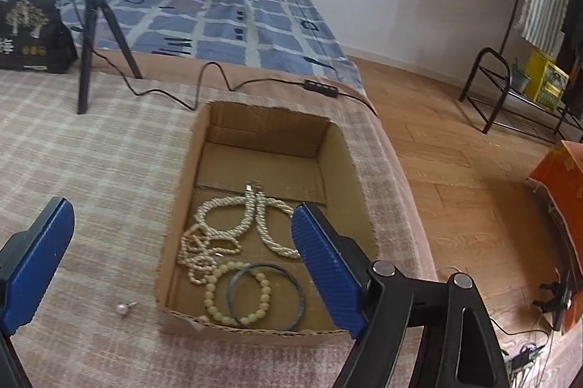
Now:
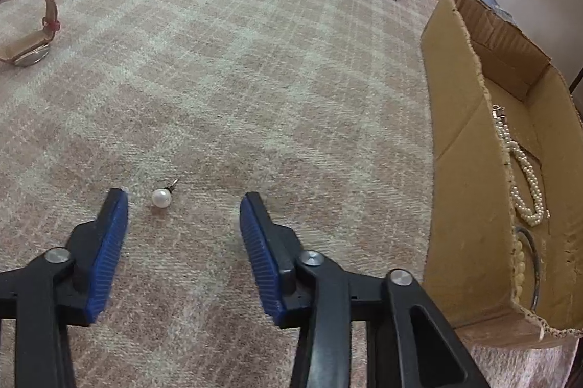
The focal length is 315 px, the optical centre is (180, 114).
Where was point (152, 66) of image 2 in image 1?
[13, 203]
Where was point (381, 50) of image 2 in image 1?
[159, 163]
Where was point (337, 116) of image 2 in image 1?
[109, 218]
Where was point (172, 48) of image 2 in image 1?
[24, 190]
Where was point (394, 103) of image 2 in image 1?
[155, 201]
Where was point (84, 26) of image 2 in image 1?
out of view
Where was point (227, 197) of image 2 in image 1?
hidden
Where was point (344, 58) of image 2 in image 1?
[124, 178]
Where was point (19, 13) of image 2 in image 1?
out of view
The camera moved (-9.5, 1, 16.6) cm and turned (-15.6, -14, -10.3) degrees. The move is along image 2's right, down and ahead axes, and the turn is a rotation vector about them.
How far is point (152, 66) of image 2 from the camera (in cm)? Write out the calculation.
Match in image 1: (13, 203)
Lens distortion: too large to triangulate
Depth by eye ≈ 18.9 cm
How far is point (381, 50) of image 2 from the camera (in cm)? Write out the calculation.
Match in image 1: (159, 163)
Lens distortion: too large to triangulate
Depth by eye ≈ 21.0 cm
